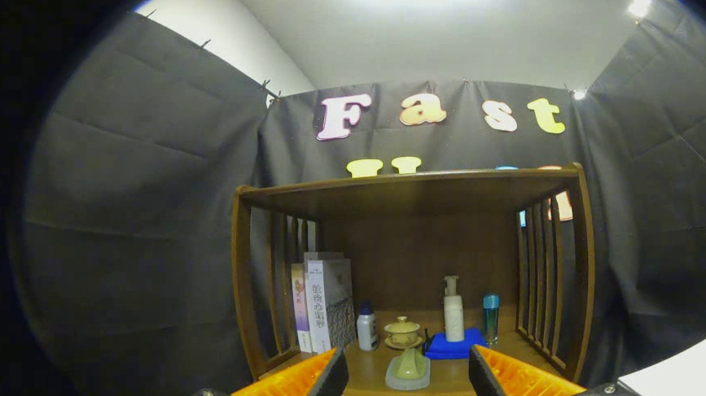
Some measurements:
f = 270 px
### How far is the counter at (449,385) from where the picture was taken?
[1] 194 millimetres
[2] 302 millimetres
2

### How far is the folded blue cloth at (454,346) from where the picture was taken?
[1] 292 millimetres
[2] 634 millimetres
[3] 199 millimetres
[4] 430 millimetres
4

### How far is the white pump bottle at (454,310) from where the picture was taken?
[1] 914 millimetres
[2] 502 millimetres
[3] 151 millimetres
[4] 275 millimetres
2

### How far is the light tray at (406,382) from where the picture was taken?
[1] 160 millimetres
[2] 597 millimetres
[3] 309 millimetres
[4] 83 millimetres
3

### How far is the slim blue bottle at (491,317) from where the picture was taken?
[1] 684 millimetres
[2] 459 millimetres
2

